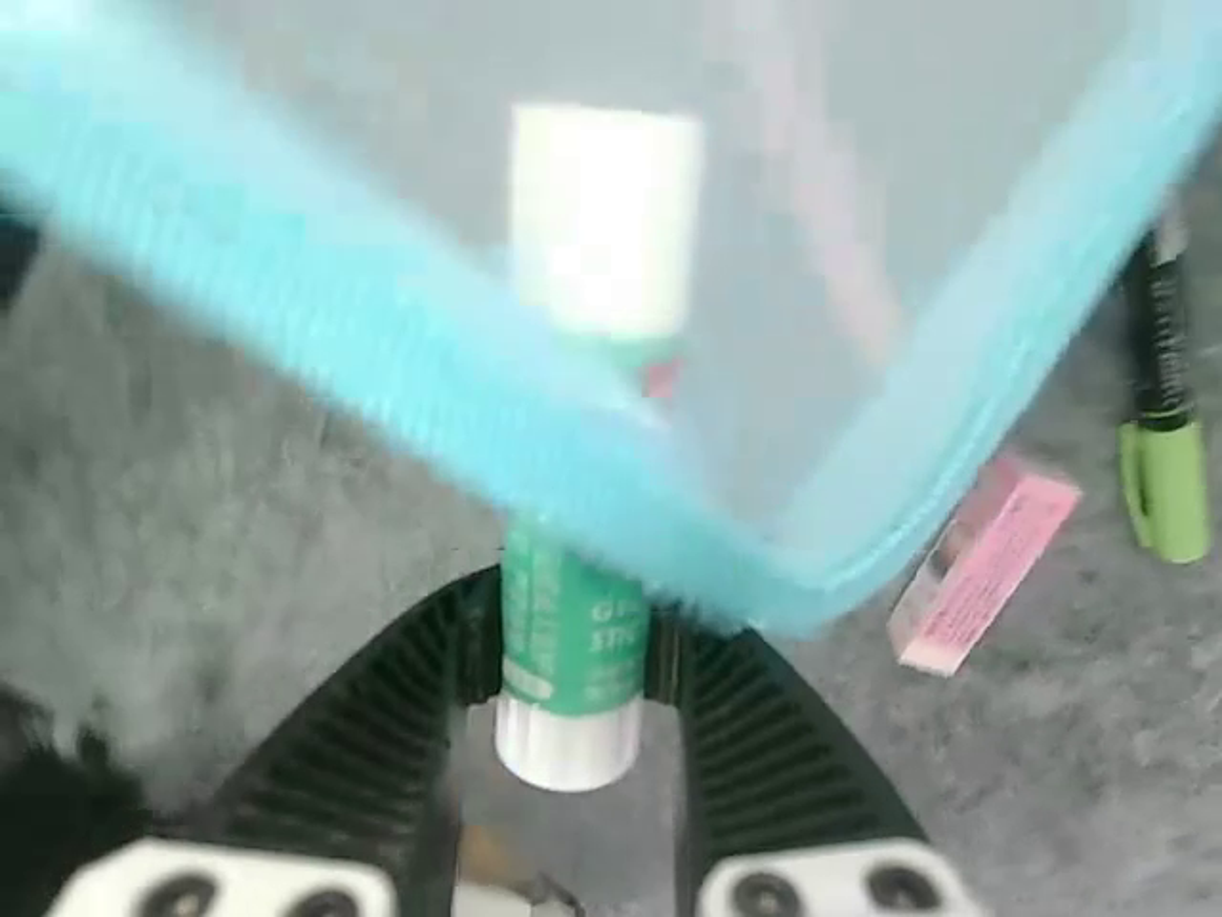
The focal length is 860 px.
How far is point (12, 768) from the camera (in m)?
0.249
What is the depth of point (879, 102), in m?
0.177
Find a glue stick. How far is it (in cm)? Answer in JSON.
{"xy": [568, 698], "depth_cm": 11.9}
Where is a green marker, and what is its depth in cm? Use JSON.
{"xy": [1163, 447], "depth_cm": 20.1}
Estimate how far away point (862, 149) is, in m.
0.181
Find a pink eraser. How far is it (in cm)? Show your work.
Position in the image: (982, 564)
Edges: (901, 664), (1045, 466)
Span in pixels = sqrt((1045 - 901)^2 + (664 - 466)^2) = 245 px
Real span ≈ 6.3 cm
Distance from the camera = focal length * real span / span in pixels = 860 * 6.3 / 245 = 22.1 cm
